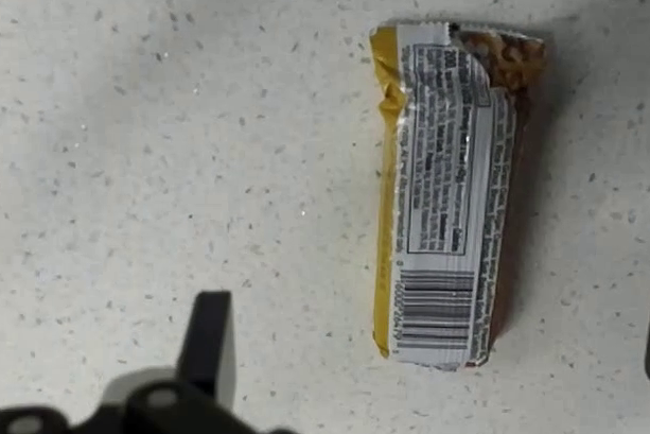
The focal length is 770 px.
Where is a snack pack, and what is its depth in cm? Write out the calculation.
Location: (442, 207)
Opposite edges: (456, 23), (456, 369)
Apparent size = 369 - 23 = 346 px
True size ~ 12.0 cm
Distance from the camera = focal length * true size / apparent size = 770 * 12.0 / 346 = 26.7 cm
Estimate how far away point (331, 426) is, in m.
0.321
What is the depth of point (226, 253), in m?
0.287
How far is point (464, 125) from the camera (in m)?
0.237
